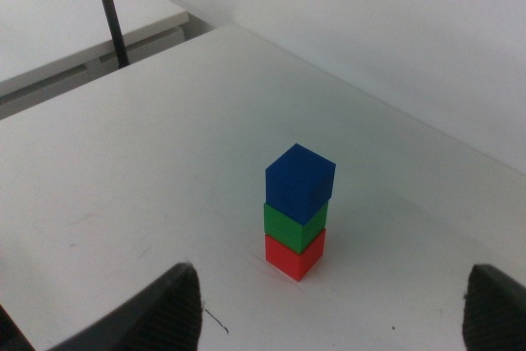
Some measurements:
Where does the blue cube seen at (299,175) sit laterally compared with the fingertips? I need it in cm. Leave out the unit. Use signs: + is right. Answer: -1.8
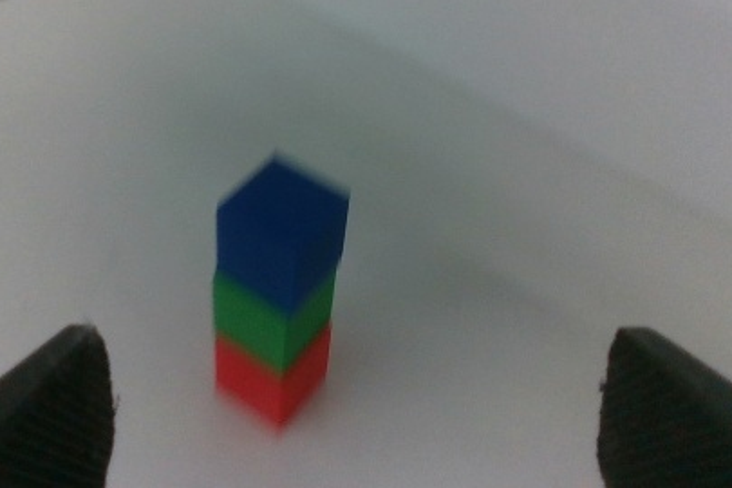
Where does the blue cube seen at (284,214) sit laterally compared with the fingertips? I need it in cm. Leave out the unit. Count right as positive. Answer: -2.3
